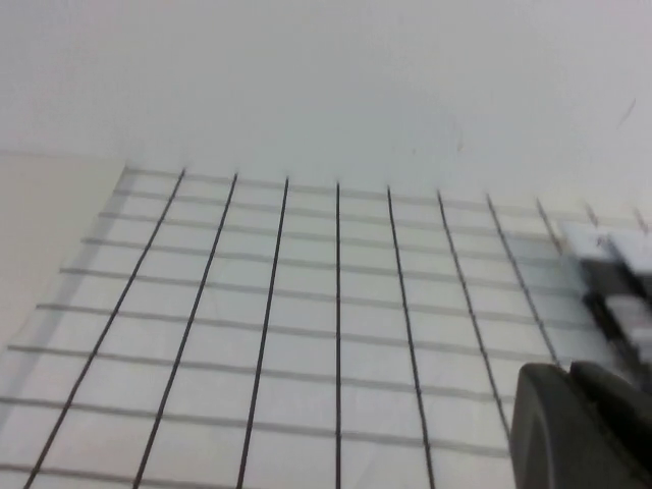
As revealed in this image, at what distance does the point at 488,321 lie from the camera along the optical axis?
448 mm

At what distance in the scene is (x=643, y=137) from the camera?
569mm

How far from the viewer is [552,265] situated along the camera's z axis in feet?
1.707

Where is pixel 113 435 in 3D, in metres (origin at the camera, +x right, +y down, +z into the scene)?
(-0.110, 0.097, 0.327)

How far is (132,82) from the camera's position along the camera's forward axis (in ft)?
1.802

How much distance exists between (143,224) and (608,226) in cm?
42.2

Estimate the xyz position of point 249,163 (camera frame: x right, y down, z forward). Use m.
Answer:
(-0.071, -0.086, 0.595)

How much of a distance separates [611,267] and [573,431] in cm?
43.7

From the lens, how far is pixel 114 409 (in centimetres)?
34.2

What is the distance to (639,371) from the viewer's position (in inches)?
15.58

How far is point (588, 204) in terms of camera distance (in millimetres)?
604

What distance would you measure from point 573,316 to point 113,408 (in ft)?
1.075

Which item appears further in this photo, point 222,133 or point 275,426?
point 222,133

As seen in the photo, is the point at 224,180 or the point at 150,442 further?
the point at 224,180

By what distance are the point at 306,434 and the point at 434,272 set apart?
0.199 m

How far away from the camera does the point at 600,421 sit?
87 mm

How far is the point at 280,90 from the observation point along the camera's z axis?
545 millimetres

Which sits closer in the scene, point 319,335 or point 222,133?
point 319,335

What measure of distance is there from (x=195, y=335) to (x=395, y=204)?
0.852 feet

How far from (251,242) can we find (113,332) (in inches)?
5.65

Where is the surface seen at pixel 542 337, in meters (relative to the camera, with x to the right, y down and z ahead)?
(0.156, 0.060, 0.438)
